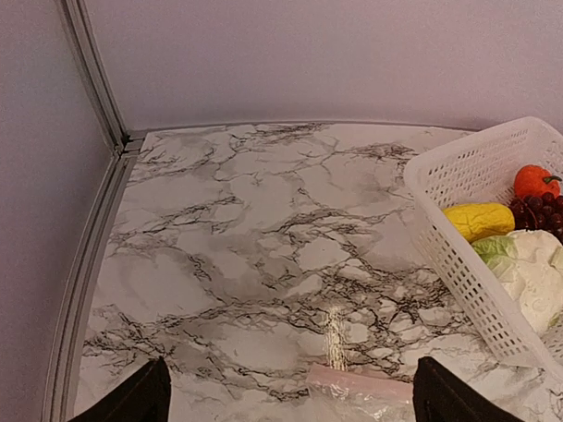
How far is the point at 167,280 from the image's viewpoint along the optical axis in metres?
0.325

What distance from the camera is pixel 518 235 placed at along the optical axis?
0.855ft

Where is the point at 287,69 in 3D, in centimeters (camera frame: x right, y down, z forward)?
(0.9, -21.8, 44.8)

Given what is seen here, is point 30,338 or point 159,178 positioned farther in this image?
point 159,178

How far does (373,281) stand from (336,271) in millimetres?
41

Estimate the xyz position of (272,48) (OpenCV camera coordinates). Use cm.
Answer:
(-1.4, -24.1, 42.1)

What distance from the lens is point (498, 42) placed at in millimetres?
384

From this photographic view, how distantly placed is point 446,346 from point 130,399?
309mm

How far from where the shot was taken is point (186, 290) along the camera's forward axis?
0.319 metres

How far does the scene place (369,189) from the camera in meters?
0.406

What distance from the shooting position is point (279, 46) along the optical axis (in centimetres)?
41.9

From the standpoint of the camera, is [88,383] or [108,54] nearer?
[88,383]

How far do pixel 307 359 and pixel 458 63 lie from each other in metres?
0.497

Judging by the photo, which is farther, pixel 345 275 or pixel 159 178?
pixel 159 178

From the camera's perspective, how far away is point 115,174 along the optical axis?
45.6 cm

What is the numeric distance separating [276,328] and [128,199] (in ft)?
0.872

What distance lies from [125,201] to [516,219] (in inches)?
20.92

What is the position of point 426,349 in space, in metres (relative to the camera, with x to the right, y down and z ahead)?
(0.148, 0.141, 0.273)

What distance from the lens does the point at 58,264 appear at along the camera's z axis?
1.138 feet

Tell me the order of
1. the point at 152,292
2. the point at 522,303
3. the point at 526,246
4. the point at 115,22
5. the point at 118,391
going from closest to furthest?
the point at 118,391, the point at 522,303, the point at 526,246, the point at 152,292, the point at 115,22

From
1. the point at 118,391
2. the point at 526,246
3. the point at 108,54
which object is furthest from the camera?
the point at 108,54

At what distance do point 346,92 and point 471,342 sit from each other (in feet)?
1.330

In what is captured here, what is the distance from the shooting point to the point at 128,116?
49.5cm
